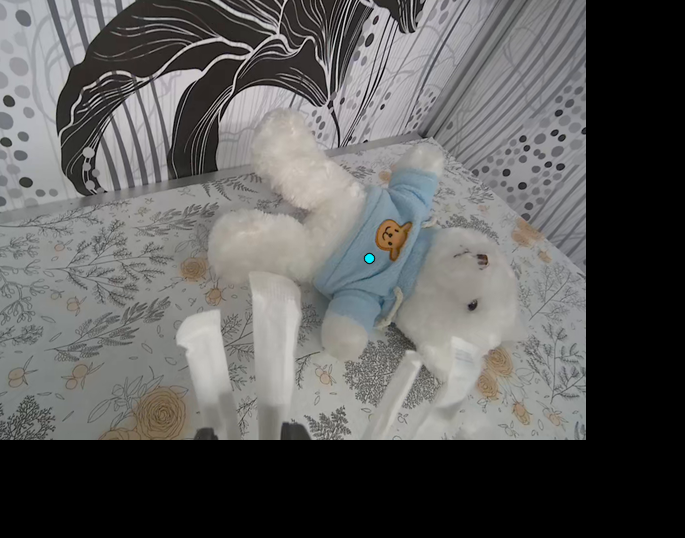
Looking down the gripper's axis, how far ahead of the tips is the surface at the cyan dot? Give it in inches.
8.5in

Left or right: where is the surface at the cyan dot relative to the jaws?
right

